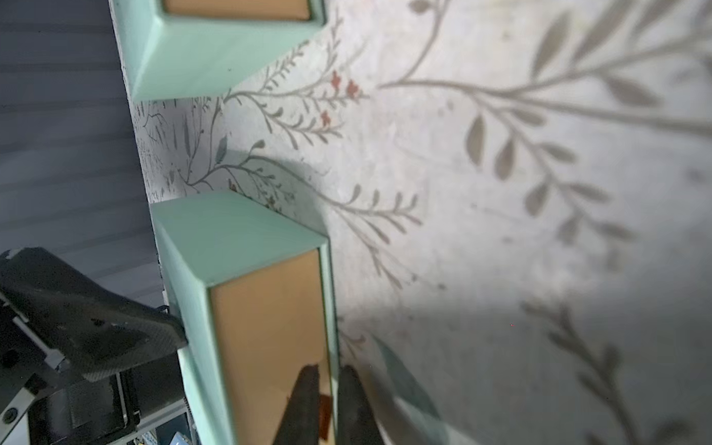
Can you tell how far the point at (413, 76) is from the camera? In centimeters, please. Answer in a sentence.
The depth of the point at (413, 76) is 6.1cm.
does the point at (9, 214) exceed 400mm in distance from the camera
yes
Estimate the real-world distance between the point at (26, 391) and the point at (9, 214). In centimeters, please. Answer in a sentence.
Measured in 3D, the distance from the point at (26, 391) to the point at (9, 214) is 55.9cm.
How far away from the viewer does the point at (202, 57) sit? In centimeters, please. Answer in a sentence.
From where the picture was taken, the point at (202, 57) is about 8.3cm away.
